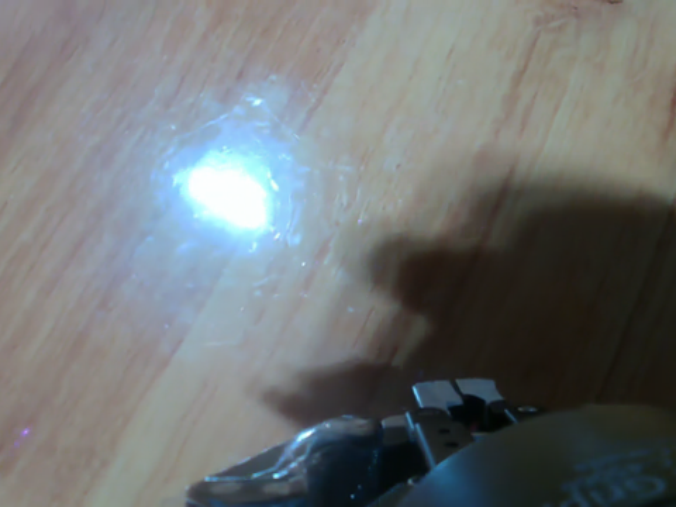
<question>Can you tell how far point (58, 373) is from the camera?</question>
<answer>The depth is 27.6 cm.</answer>
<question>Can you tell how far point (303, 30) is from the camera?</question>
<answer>The depth is 27.6 cm.</answer>
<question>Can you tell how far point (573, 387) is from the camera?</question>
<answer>The depth is 28.9 cm.</answer>
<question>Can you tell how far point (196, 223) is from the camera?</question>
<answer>The depth is 27.7 cm.</answer>
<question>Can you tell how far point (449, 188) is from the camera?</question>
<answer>The depth is 28.3 cm.</answer>
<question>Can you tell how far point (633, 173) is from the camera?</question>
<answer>The depth is 28.7 cm.</answer>
